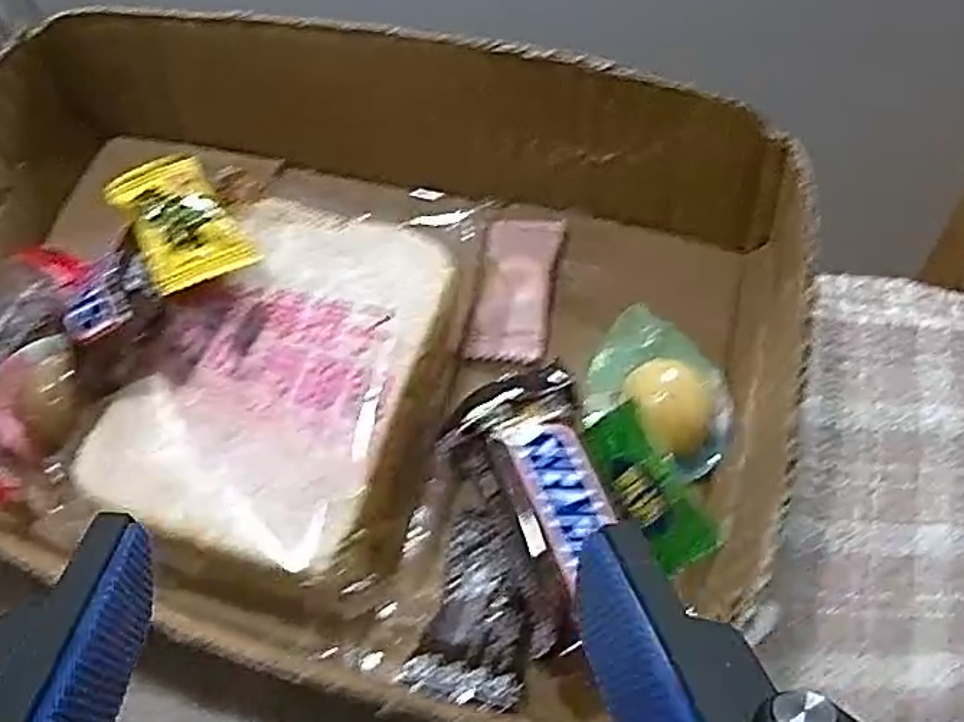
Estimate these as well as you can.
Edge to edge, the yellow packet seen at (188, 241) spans 3 cm.
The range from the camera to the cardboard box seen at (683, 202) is 26 cm.
